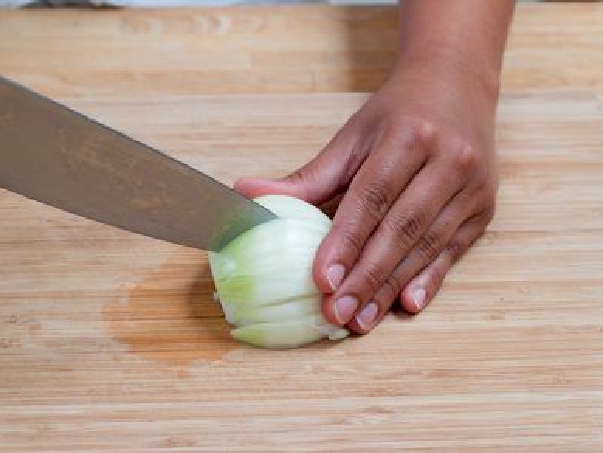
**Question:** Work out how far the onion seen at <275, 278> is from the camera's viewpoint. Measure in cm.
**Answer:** About 54.5 cm.

